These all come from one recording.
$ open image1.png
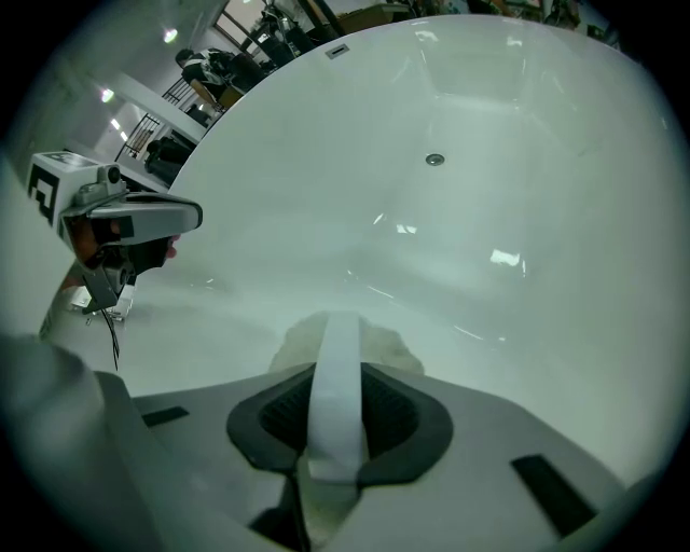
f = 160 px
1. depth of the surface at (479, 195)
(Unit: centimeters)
34.9
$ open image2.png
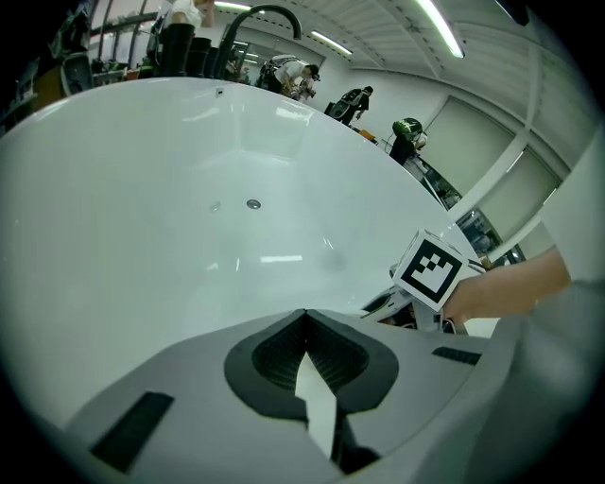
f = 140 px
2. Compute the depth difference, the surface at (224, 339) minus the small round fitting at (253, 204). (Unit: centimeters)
-56.2
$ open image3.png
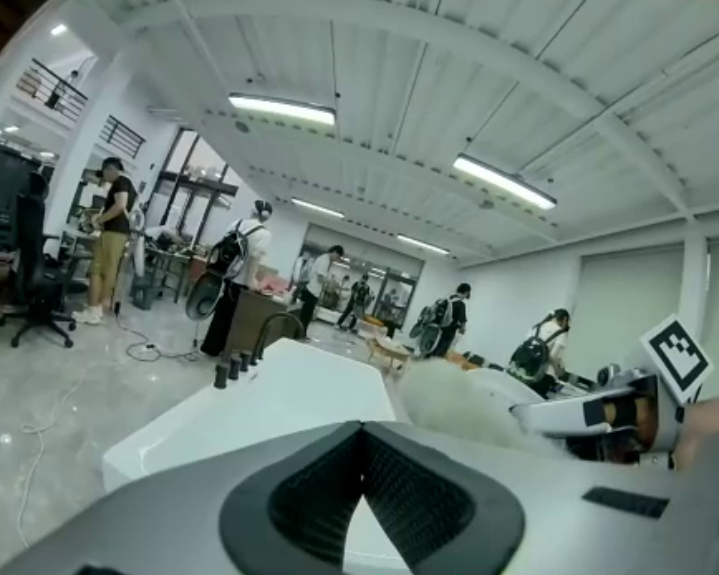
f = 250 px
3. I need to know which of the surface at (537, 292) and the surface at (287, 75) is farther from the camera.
surface at (537, 292)
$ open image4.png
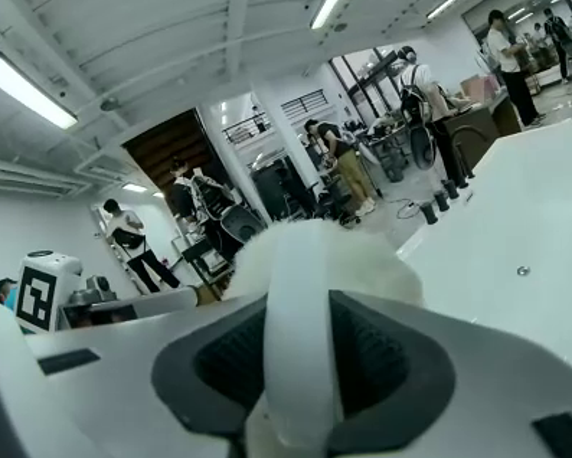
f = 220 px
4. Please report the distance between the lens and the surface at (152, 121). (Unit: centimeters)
258.7
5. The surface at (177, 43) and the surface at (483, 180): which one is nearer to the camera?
surface at (483, 180)
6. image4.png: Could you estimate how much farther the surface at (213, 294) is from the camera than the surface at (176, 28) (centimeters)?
132.3
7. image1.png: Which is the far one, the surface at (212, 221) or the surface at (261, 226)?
surface at (261, 226)
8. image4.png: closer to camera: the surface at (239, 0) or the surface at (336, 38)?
surface at (239, 0)
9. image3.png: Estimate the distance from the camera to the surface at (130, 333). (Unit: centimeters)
179.8
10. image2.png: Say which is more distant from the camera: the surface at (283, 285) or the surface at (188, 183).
surface at (188, 183)
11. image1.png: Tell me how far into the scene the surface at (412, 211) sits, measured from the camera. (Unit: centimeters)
43.8
